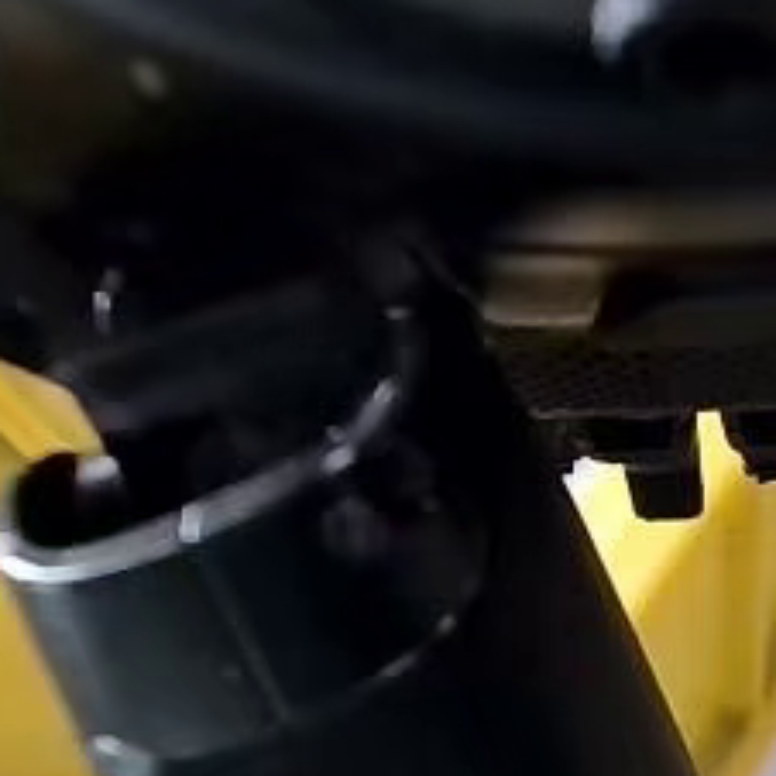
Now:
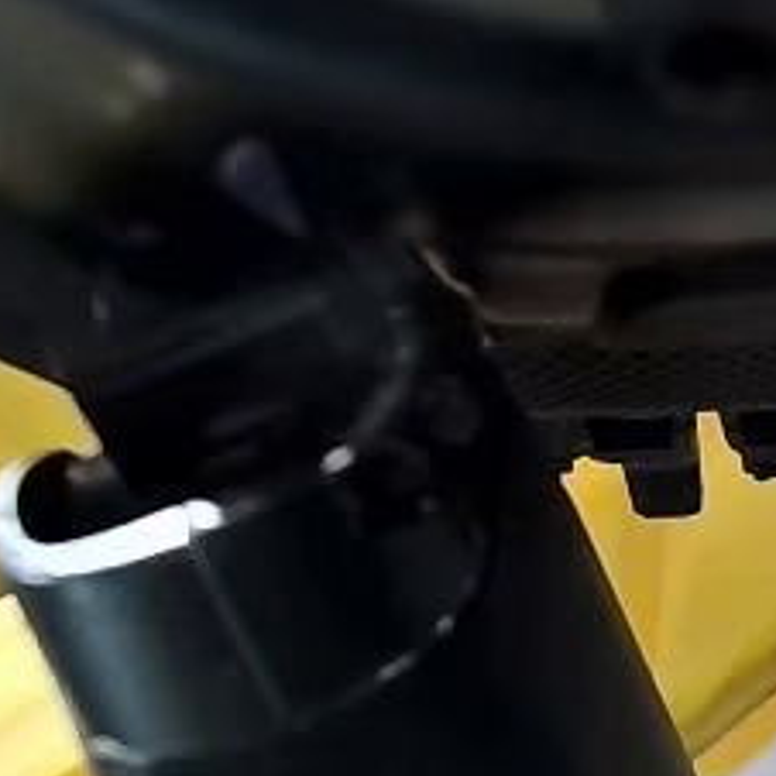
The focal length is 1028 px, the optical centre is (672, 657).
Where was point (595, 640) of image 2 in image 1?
on the gripper
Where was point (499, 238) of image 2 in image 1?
on the gripper
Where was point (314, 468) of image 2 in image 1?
on the gripper
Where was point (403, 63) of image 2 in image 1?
on the gripper
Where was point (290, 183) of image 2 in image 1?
on the gripper
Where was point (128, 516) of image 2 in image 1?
on the gripper
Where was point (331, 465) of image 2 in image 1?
on the gripper
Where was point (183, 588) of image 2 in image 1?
on the gripper
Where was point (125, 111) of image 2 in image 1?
on the gripper
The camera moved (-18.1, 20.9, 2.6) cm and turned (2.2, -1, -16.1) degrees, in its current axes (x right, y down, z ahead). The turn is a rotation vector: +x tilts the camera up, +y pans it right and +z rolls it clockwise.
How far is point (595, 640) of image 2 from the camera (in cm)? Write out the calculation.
Same point in image 1: it moves with the camera, so can't triangulate
Estimated depth ≈ 6.6 cm
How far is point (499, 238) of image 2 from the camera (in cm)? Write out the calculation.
Same point in image 1: it moves with the camera, so can't triangulate
Estimated depth ≈ 5.7 cm
